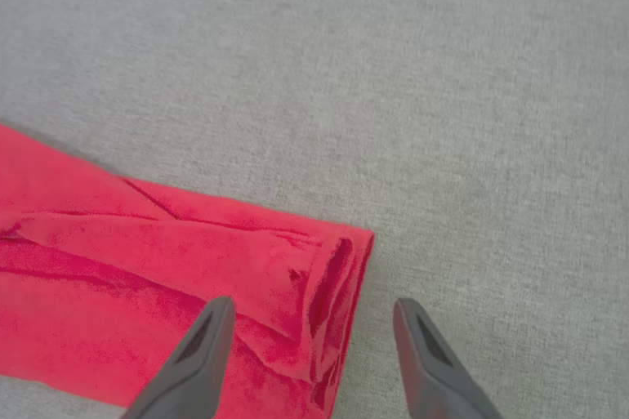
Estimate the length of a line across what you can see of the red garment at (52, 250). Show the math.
Actual size ≈ 10.9 cm
Edge pixels: (15, 376), (79, 160)
Size in pixels = √((79 − 15)² + (376 − 160)²) = 225 px
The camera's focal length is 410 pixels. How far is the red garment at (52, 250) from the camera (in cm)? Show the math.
Distance from the camera = focal length × actual size / size in pixels = 410 × 10.9 / 225 = 19.9 cm
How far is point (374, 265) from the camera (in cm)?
19.2
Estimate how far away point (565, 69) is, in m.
0.22
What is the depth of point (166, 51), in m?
0.25
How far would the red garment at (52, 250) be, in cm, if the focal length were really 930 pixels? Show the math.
Distance from the camera = focal length × actual size / size in pixels = 930 × 10.9 / 225 = 45.1 cm
